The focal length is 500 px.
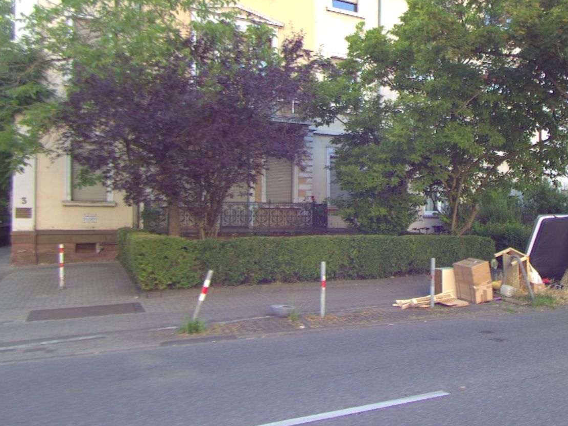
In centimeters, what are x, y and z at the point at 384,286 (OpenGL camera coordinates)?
(224, -158, -1105)

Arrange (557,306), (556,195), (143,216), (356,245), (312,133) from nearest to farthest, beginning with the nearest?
(557,306), (356,245), (143,216), (312,133), (556,195)

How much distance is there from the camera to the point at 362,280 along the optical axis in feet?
39.2

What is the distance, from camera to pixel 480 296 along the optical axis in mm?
9460

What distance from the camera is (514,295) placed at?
9.69 m

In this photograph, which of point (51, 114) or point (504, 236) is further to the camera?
point (504, 236)

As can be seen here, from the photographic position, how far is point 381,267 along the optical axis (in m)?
12.3

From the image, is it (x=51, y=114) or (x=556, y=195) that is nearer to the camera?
(x=51, y=114)

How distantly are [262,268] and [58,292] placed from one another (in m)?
3.93

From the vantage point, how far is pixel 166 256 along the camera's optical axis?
10451 millimetres

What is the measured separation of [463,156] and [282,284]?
6.65 metres

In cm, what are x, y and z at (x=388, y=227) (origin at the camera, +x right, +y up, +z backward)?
(277, -35, -1310)

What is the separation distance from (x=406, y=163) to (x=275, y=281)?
13.8ft

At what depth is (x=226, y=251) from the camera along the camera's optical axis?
10.8 metres

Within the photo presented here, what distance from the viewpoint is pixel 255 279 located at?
11.9m

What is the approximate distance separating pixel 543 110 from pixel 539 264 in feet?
13.6

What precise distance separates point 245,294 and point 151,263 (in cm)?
189

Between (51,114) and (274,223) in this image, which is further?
(274,223)

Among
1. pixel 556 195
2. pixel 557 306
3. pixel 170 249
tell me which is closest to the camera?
pixel 557 306

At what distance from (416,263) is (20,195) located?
11.8 m

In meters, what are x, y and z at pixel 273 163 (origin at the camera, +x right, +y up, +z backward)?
(-0.34, 1.69, -18.14)

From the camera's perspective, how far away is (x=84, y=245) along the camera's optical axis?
56.4 ft

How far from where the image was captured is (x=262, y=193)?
58.5ft
